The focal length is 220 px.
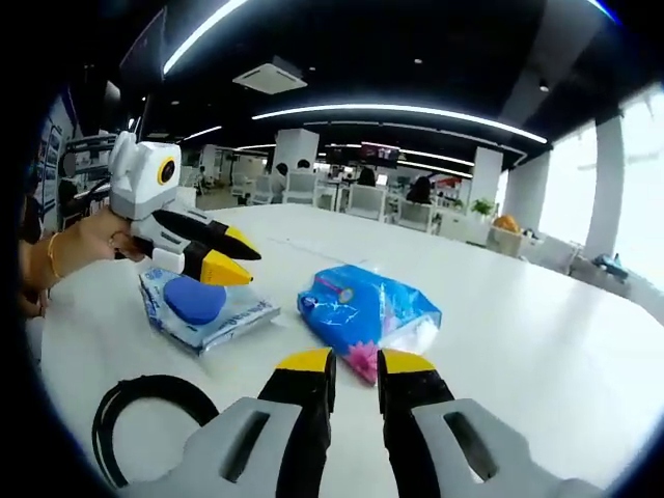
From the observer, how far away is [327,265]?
0.43 meters

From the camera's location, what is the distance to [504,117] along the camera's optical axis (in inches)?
102.90

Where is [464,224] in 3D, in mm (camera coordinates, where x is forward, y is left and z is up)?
(2754, -1531, 384)

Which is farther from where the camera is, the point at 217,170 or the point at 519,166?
the point at 217,170

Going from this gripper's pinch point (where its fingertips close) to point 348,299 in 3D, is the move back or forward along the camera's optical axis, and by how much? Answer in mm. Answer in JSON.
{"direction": "forward", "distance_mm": 94}

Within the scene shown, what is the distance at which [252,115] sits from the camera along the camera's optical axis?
402.8 centimetres

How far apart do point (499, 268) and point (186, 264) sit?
790 mm

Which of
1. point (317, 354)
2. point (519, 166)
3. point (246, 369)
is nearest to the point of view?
point (317, 354)

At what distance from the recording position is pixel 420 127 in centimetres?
410.8

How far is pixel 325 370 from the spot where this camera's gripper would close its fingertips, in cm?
5.1

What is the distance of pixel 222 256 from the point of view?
0.18 m

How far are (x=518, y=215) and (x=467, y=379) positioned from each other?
507.7cm

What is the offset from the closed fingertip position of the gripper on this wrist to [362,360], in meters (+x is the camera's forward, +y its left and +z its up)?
(0.049, 0.003, -0.039)

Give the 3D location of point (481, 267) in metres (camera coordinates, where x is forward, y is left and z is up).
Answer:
(0.594, -0.395, -0.045)

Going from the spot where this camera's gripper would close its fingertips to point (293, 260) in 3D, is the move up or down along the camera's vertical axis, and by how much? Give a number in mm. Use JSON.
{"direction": "up", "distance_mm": 39}

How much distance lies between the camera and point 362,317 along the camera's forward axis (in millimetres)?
199

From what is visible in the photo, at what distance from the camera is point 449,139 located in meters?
4.34

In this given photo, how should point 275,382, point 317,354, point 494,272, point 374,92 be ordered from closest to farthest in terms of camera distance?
point 275,382 → point 317,354 → point 494,272 → point 374,92

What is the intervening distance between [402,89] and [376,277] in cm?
382.9

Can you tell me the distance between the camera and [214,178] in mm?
4491

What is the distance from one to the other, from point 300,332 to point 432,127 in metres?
5.05

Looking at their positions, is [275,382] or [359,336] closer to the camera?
[275,382]

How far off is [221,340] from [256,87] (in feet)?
13.68

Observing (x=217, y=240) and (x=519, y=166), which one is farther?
(x=519, y=166)

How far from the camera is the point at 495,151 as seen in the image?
3.98 meters

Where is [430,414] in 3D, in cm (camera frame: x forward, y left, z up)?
(5.3, -2.5, -5.2)

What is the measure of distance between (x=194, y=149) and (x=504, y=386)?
641.7 centimetres
